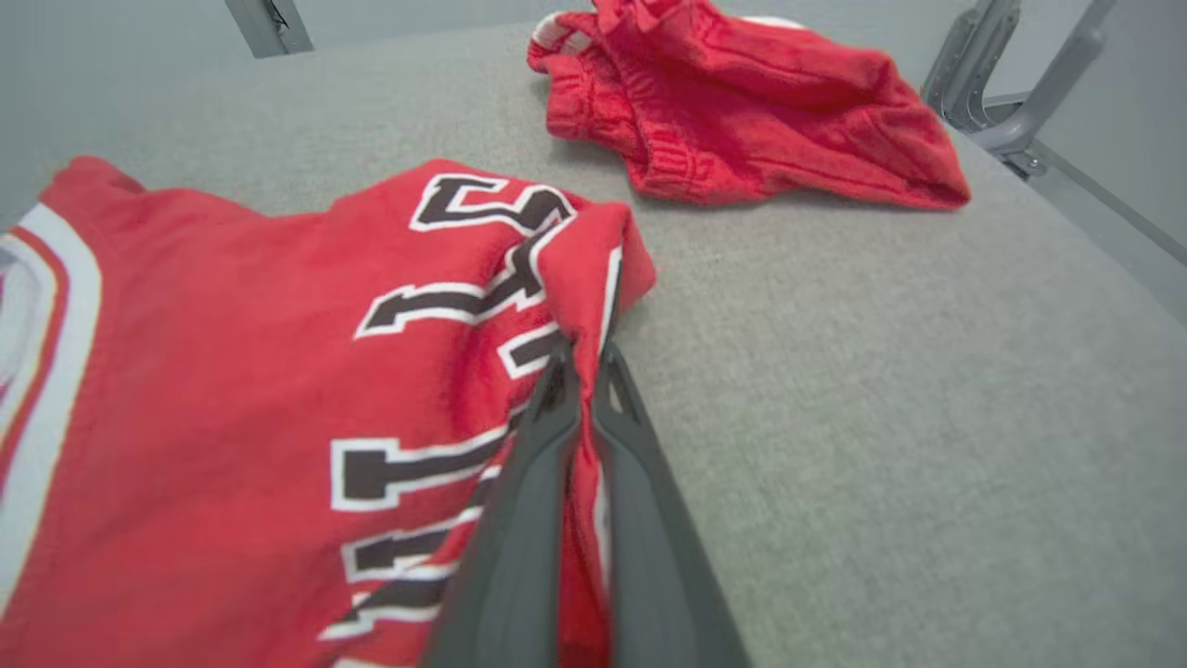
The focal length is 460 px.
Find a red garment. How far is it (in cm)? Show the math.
Position in the image: (744, 109)
Endpoints: (549, 99), (925, 106)
Size in pixels = √((925 − 549)² + (106 − 99)²) = 376 px
Physical size ≈ 14.0 cm
Depth = focal length × physical size ÷ size in pixels = 460 × 14.0 ÷ 376 = 17.1 cm
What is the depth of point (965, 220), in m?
0.18
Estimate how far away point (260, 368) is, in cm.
8.8
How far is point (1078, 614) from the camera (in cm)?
10.1
